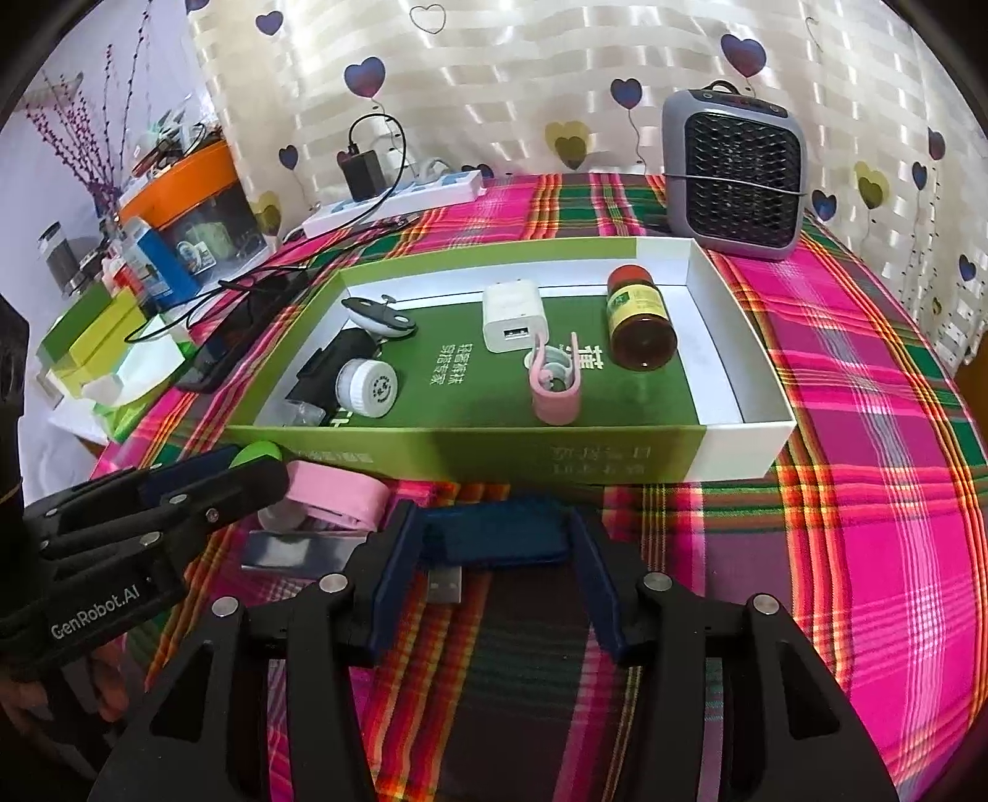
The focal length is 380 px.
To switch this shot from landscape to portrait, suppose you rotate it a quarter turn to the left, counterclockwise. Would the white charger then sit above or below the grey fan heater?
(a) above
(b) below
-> b
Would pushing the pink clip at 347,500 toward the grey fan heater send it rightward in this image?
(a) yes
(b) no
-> a
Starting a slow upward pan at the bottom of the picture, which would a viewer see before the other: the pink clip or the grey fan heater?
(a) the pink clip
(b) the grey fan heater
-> a
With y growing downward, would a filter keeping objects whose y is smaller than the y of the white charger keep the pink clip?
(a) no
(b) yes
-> a
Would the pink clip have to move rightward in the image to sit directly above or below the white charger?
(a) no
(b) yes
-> b
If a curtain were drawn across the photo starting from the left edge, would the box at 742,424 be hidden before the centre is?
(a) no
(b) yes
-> a
